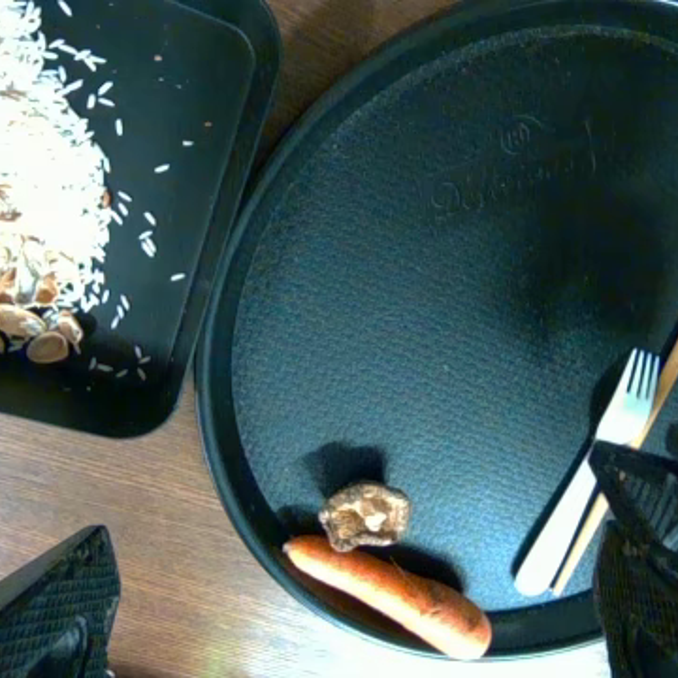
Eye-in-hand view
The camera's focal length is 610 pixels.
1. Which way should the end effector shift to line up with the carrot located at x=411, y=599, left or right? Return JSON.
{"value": "right"}
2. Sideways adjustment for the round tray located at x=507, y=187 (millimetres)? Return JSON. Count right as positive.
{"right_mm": 70}
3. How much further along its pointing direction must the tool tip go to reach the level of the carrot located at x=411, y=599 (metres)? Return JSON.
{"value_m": 0.165}
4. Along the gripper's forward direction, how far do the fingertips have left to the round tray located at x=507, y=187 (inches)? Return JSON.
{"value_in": 8.8}
